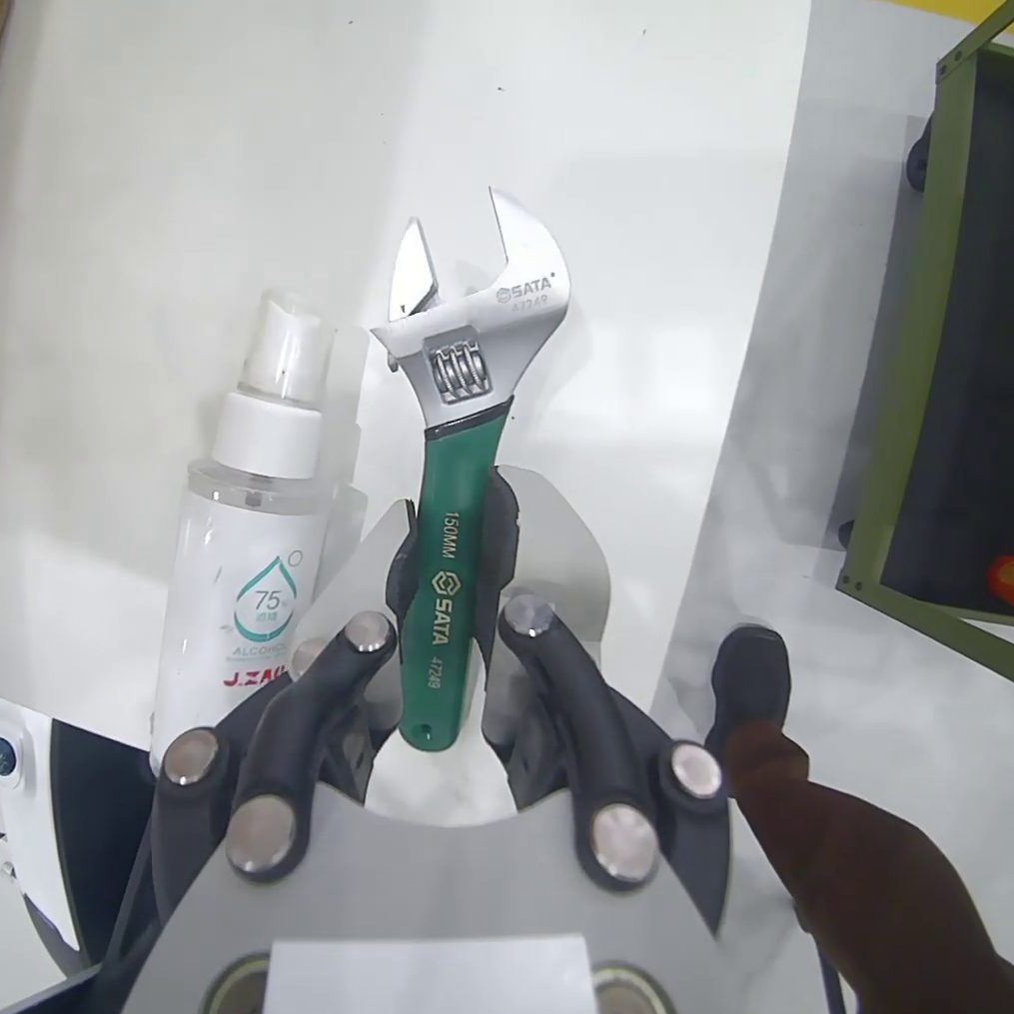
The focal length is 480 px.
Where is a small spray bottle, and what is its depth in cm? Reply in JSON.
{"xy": [256, 504], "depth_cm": 12.7}
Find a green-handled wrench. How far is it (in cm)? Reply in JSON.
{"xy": [465, 353], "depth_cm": 11.0}
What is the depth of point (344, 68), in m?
0.129
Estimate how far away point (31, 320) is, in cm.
16.0
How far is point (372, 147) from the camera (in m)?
0.131
